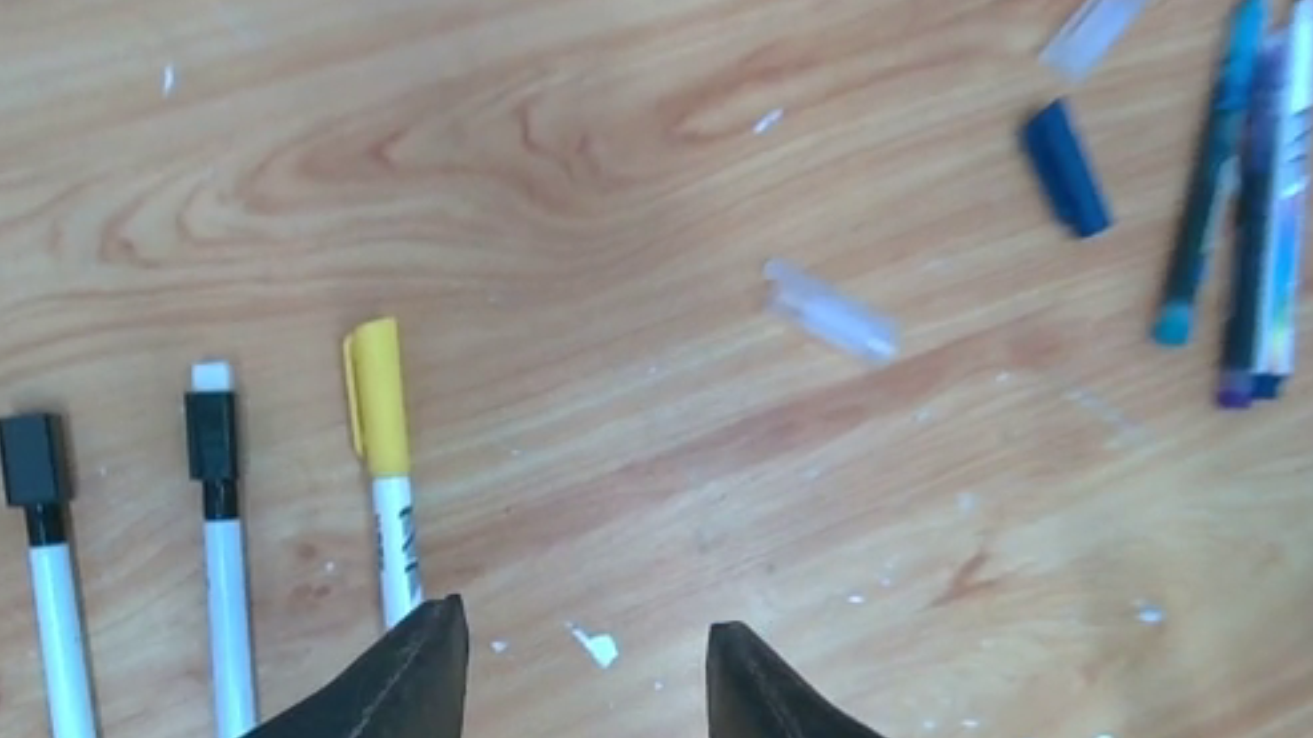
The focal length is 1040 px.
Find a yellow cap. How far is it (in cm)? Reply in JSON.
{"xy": [371, 345], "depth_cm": 27.3}
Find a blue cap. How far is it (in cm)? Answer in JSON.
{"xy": [1053, 145], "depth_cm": 31.0}
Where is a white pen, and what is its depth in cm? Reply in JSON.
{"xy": [27, 438], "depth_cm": 25.5}
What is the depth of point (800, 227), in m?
0.305
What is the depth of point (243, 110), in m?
0.276
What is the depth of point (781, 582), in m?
0.306
